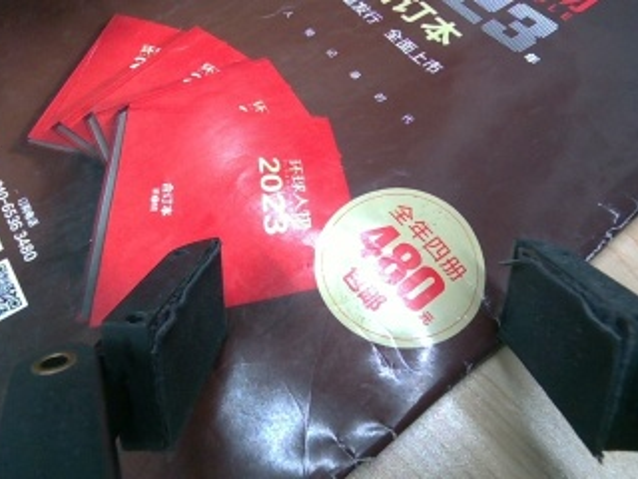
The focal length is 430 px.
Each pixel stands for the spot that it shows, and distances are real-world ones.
(1) What is the distance between pixel x=487, y=340 and pixel x=511, y=368, measured point to point?
Solution: 0.009m
(2) how far away is pixel x=409, y=232 from the camera in this shot
Solution: 0.112m
(3) Pixel x=487, y=340 — depth?
Solution: 0.100m
(4) How far back from the lens is pixel x=158, y=236?
Solution: 0.114m
(5) From the viewpoint of this shot, is pixel x=491, y=62 under 0.3m away? (yes/no)
Solution: yes
(6) Estimate how far from the lens pixel x=393, y=302 is.
Solution: 0.103m
(7) is pixel x=539, y=392 closer than 0.05m to the camera
(yes/no)
Solution: no
